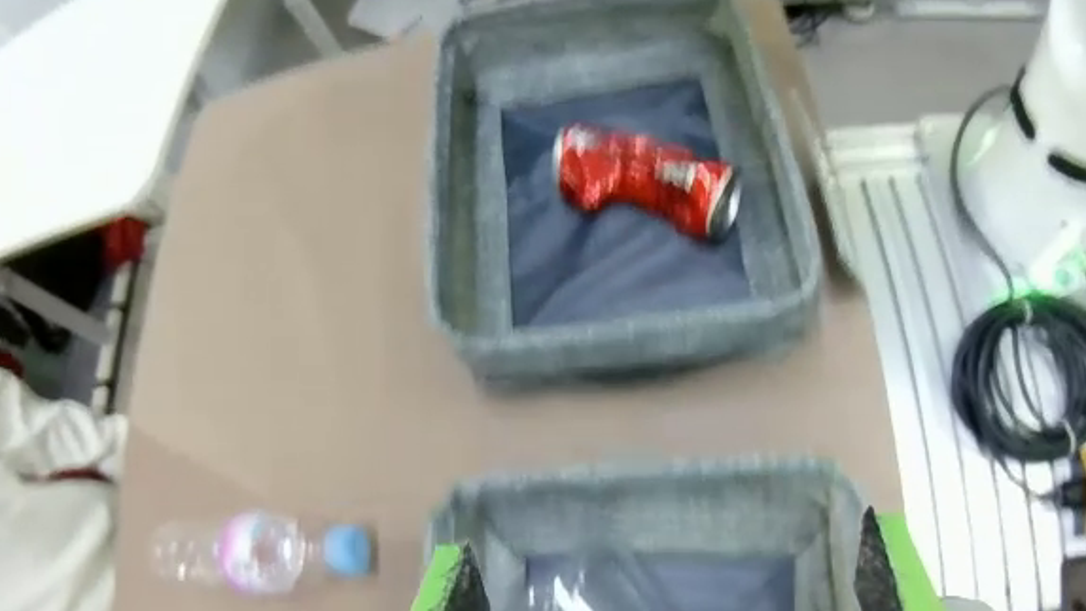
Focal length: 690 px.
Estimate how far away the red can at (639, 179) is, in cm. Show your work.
Real size ~ 12.7 cm
Edges: (555, 159), (738, 204)
Size in pixels = sqrt((738 - 555)**2 + (204 - 159)**2) = 188 px
Distance = focal length * real size / size in pixels = 690 * 12.7 / 188 = 46.6 cm
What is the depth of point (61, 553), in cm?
46.0
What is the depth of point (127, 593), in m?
0.46
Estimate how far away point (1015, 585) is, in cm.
44.5
